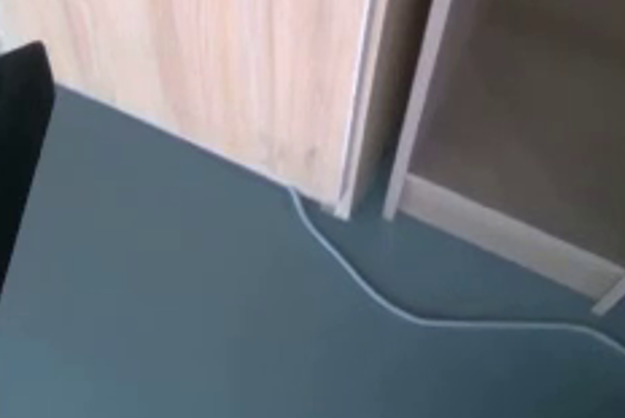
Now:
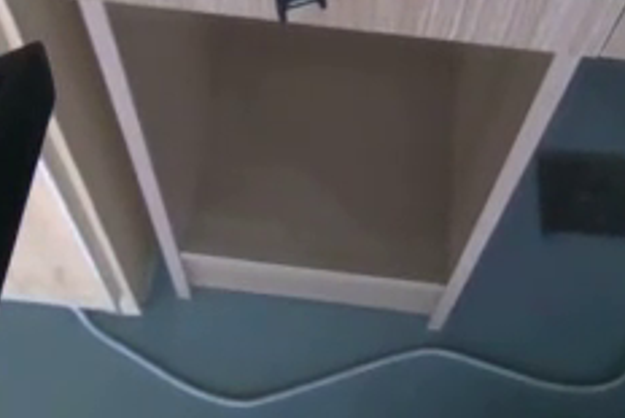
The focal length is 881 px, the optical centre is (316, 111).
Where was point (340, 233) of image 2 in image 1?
[546, 197]
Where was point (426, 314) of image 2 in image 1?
[595, 297]
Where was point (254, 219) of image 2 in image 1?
[474, 164]
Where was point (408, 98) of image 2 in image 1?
out of view
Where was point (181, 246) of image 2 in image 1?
[410, 166]
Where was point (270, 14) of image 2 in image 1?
out of view
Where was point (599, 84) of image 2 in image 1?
out of view
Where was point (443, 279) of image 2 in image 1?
out of view
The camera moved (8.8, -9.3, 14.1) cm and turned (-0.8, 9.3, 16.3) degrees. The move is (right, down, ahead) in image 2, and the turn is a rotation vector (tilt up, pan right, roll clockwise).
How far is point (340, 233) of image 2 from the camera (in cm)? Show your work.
Match in image 1: (546, 197)
Lens distortion: small
With the camera's turn undone = (546, 197) rotated by (0.8, -9.3, -16.3) degrees = (412, 136)
Disparity in y = 136 − 233 = -97 px
Pixels from centre = 136 − 111 = 25 px
Depth = (focal length × move down − pixels from centre × move ahead) ÷ disparity = (881 × (-9.3) − 25 × 14.1) ÷ (-97) = (-8193.3 − 352.5) ÷ (-97) = -8545.8 ÷ (-97) = 88.1 cm
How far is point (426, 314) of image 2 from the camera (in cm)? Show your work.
Match in image 1: (595, 297)
Lens distortion: small
With the camera's turn undone = (595, 297) rotated by (0.8, -9.3, -16.3) degrees = (482, 215)
Disparity in y = 215 − 314 = -99 px
Pixels from centre = 215 − 111 = 104 px
Depth = (focal length × move down − pixels from centre × move ahead) ÷ disparity = (881 × (-9.3) − 104 × 14.1) ÷ (-99) = (-8193.3 − 1466.4) ÷ (-99) = -9659.7 ÷ (-99) = 97.6 cm
